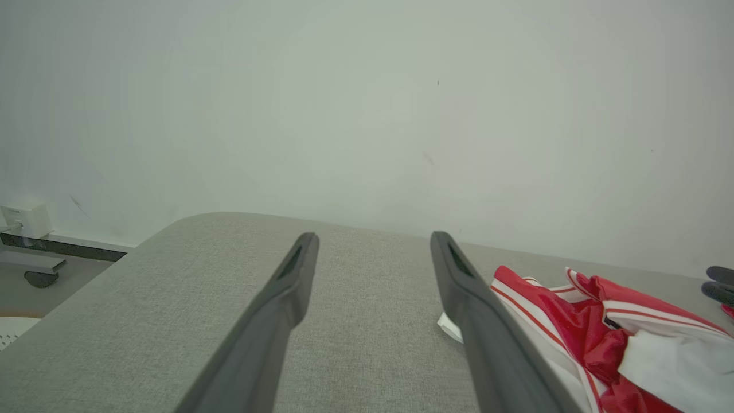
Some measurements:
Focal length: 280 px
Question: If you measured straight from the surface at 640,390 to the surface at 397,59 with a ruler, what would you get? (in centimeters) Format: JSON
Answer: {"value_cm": 58.3}

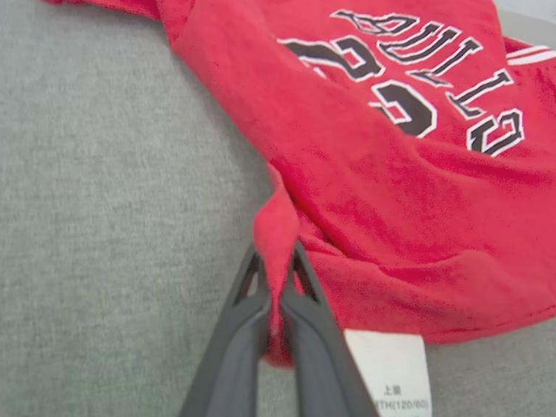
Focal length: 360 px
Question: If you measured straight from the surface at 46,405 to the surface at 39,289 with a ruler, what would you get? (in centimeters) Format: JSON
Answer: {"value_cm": 3.3}

